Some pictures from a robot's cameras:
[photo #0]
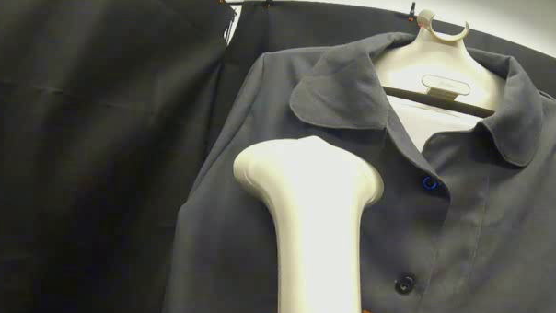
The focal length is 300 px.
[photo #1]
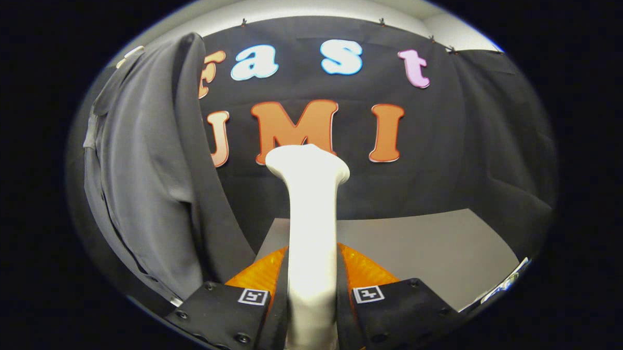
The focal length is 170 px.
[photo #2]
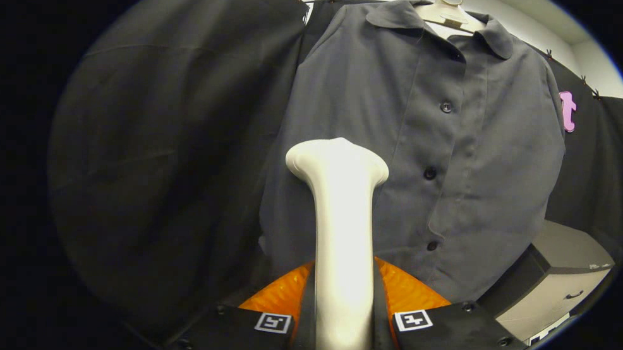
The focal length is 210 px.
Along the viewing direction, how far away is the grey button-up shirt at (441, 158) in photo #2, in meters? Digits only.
0.211
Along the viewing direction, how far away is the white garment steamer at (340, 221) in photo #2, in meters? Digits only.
0.126
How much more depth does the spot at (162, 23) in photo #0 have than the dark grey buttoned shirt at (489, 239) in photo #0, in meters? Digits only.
0.654
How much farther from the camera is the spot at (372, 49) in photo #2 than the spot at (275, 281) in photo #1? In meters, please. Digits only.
0.144
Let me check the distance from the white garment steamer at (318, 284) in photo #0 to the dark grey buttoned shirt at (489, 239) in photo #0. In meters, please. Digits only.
0.186
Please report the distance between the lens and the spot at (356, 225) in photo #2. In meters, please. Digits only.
0.125
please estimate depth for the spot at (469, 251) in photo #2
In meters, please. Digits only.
0.203
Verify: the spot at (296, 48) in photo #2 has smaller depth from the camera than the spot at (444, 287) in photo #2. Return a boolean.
false
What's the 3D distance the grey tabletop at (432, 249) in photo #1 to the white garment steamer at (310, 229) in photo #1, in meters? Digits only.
0.304
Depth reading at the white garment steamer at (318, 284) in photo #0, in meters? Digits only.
0.111
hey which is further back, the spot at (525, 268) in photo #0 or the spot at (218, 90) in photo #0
spot at (218, 90) in photo #0
